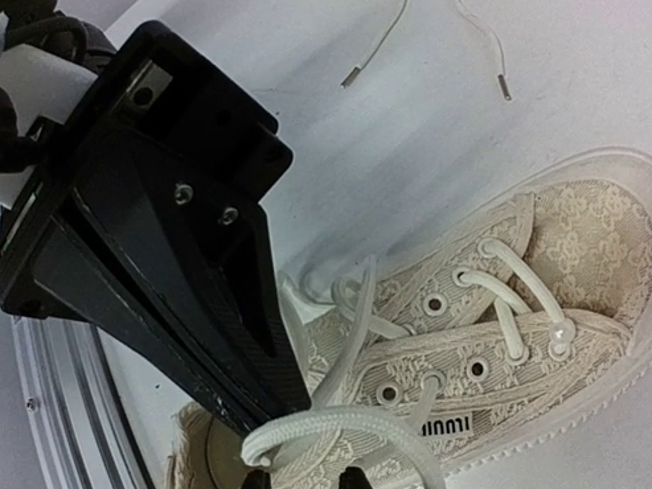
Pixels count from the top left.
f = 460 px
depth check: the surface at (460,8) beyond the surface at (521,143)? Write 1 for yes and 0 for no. 1
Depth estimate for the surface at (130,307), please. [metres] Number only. 0.101
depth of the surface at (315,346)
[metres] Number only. 0.165
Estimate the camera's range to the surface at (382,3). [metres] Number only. 0.315
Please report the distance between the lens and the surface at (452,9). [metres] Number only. 0.286
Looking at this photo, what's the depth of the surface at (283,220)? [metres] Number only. 0.274
